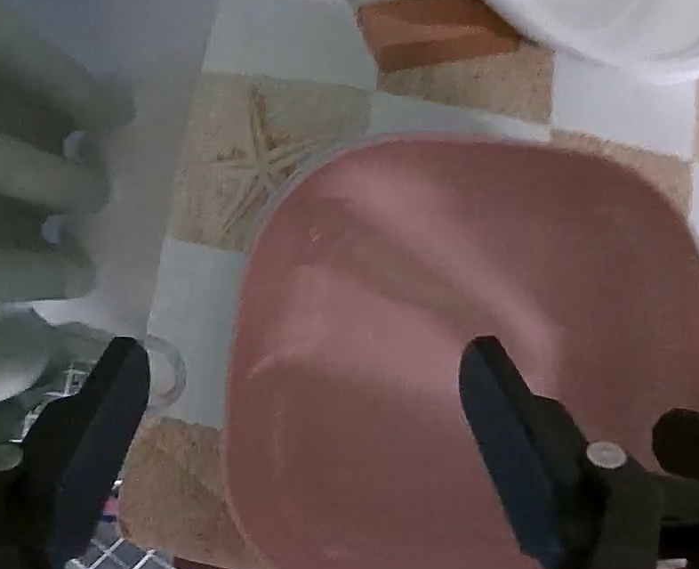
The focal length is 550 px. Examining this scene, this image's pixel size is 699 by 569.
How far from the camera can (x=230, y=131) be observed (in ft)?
0.57

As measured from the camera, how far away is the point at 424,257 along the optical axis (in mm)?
176

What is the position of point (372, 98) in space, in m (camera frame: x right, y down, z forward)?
(0.008, -0.062, 0.175)

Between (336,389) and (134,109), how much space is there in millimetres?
764

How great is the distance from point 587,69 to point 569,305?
8.5cm

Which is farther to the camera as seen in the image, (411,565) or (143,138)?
(143,138)

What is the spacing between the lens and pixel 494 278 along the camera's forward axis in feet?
0.58

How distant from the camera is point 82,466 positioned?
0.07 meters

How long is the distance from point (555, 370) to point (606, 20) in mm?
131

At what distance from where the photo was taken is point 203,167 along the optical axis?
17.5 centimetres

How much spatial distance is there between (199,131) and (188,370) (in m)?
0.08

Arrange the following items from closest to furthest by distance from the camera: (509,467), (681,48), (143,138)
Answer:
(509,467) < (681,48) < (143,138)

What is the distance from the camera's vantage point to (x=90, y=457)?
77mm

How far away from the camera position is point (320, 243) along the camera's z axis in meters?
0.17

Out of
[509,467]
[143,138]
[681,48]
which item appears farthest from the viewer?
[143,138]

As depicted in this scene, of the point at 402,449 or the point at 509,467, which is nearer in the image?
the point at 509,467

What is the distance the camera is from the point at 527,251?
0.567 feet

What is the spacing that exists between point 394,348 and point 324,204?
53 mm

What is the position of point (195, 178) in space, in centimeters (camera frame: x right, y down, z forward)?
(-5.2, -3.5, 17.5)

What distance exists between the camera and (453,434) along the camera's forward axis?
17.8 centimetres

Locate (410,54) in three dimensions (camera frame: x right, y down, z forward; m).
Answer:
(0.022, -0.078, 0.175)

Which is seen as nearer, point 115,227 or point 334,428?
point 334,428

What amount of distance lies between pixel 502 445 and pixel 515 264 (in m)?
0.09
